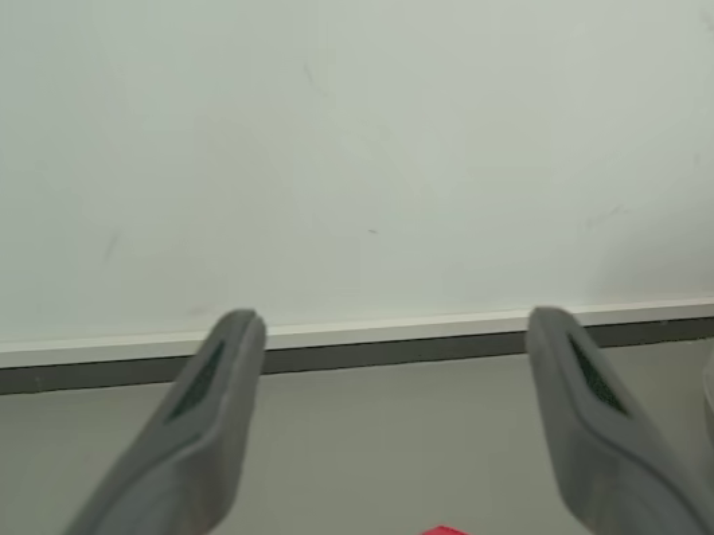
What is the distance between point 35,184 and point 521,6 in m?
0.51

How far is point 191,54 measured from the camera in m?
0.62

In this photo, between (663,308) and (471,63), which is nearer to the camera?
(471,63)

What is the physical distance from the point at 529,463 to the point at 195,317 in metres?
0.42

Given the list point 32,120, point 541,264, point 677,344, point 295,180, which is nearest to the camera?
point 32,120

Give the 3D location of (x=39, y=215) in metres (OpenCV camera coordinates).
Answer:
(-0.324, -0.053, 0.679)

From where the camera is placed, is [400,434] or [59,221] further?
[400,434]

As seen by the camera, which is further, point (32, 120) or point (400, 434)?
point (400, 434)

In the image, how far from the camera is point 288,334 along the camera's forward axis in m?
0.80

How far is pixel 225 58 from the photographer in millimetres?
628

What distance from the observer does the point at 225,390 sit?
90mm

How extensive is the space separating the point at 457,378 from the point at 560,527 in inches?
9.36

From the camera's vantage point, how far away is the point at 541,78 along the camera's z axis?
691 mm

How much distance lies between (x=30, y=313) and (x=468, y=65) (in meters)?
0.55

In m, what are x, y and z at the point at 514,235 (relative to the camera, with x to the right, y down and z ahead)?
(0.192, -0.038, 0.794)

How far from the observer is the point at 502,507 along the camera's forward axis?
2.243 ft

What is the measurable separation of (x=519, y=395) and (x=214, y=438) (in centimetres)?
79.2

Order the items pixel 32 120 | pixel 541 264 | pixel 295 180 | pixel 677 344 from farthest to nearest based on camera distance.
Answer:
pixel 677 344 → pixel 541 264 → pixel 295 180 → pixel 32 120

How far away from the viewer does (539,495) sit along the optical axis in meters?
0.70

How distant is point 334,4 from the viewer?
2.031 ft

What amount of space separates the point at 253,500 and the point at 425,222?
14.09 inches

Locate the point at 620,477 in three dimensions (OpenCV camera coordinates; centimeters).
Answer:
(3.1, 2.5, 7.6)

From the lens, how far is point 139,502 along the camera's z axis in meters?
0.07
